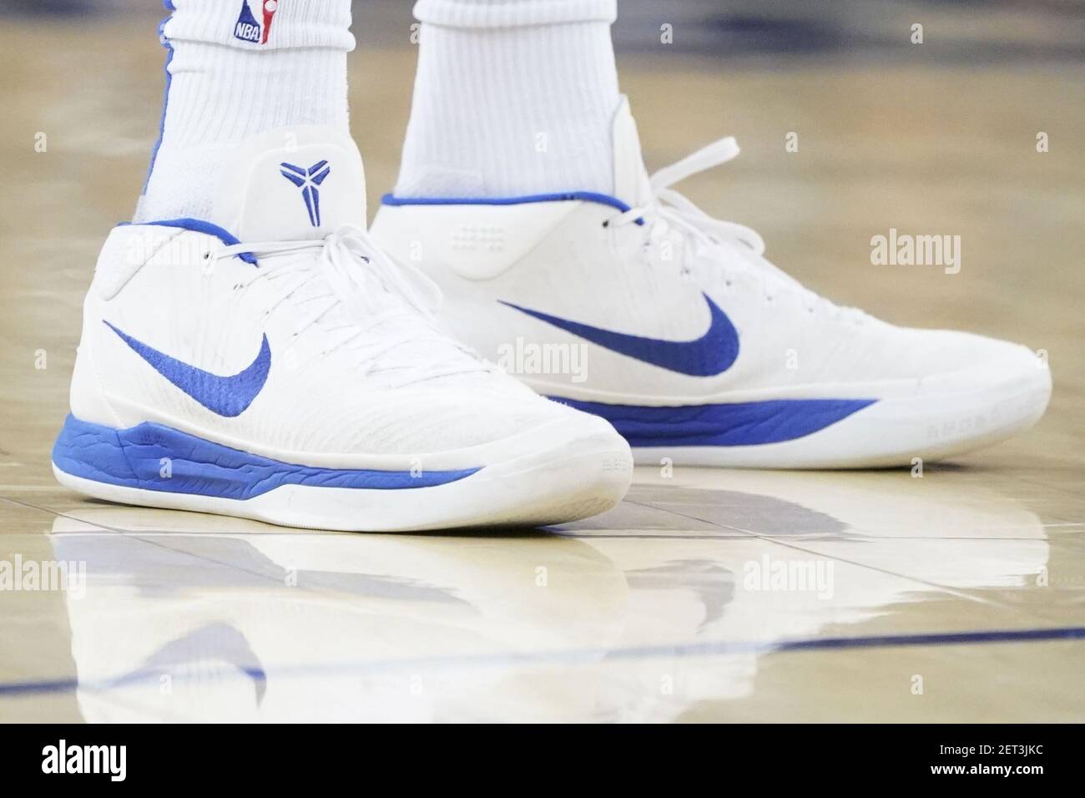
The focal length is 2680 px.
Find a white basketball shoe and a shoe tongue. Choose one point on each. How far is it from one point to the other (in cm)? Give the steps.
White basketball shoe: at (698, 331), depth: about 141.1 cm
Shoe tongue: at (291, 186), depth: about 121.1 cm
Difference across the image: about 20.5 cm
Depth difference = 141.1 - 121.1 = 20.0 cm
Straight-line distance = sqrt(difference across the image^2 + depth difference^2) = sqrt(20.5^2 + 20.0^2) = 28.6 cm
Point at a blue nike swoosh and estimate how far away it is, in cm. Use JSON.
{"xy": [660, 351], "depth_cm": 141.1}
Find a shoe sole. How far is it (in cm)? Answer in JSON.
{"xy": [340, 490], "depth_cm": 115.1}
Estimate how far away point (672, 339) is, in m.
1.410
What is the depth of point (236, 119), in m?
1.210
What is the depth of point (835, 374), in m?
1.421
